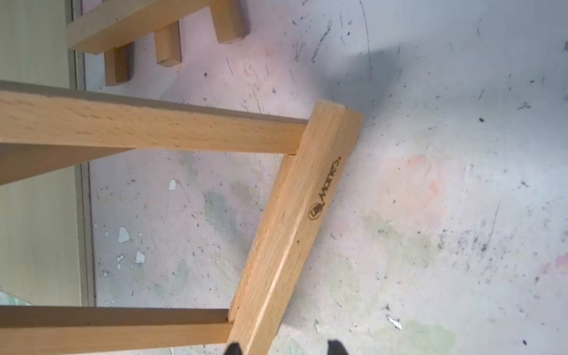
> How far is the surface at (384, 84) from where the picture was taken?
Roughly 20.4 cm from the viewpoint.
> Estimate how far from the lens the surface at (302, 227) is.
Around 17.6 cm.
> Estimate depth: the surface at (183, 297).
Around 30.0 cm.
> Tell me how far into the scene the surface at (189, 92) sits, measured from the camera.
About 28.8 cm.
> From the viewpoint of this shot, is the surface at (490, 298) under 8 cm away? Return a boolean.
False
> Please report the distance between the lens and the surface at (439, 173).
About 19.1 cm from the camera.
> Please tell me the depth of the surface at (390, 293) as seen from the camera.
Maybe 20.7 cm.
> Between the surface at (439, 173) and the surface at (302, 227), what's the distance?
My estimate is 9.4 cm.
